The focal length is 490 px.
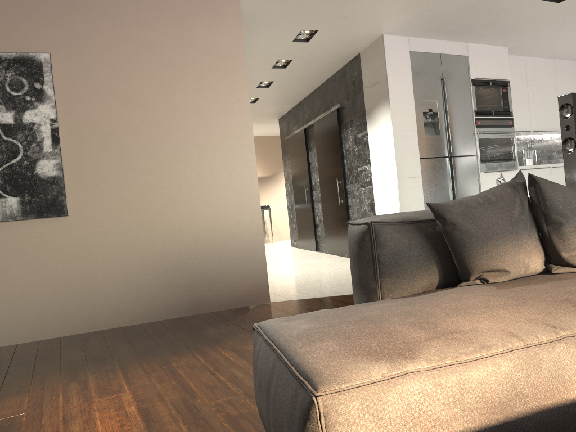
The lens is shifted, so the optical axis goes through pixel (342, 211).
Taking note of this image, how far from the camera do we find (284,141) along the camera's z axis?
30.8 ft

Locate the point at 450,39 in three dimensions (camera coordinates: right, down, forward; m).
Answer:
(1.24, -1.97, 5.66)

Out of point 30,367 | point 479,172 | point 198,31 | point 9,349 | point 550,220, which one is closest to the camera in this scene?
point 550,220

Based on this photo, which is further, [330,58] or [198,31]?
[330,58]

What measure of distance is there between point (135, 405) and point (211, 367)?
0.47 meters

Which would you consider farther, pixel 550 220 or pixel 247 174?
pixel 247 174

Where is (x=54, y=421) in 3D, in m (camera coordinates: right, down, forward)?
(-1.15, 0.84, 1.98)

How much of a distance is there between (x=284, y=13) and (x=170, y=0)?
3.39ft

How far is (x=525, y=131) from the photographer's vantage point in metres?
6.67

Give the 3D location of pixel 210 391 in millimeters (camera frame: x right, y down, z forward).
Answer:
(-572, 781, 2147)

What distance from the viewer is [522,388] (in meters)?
1.15

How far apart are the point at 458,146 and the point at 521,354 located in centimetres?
478

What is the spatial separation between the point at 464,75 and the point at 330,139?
204cm

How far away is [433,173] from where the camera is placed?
5.54m

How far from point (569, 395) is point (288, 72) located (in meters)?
5.79

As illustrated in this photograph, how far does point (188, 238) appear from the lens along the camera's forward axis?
12.6 feet

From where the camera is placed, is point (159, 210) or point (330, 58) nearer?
point (159, 210)

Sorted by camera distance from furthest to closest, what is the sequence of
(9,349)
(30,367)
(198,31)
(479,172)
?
(479,172) > (198,31) > (9,349) > (30,367)

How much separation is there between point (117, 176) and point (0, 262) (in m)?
0.96

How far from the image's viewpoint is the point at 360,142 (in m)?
6.07

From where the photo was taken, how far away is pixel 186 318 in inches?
148

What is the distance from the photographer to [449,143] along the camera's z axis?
5711 mm

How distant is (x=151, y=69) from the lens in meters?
3.78
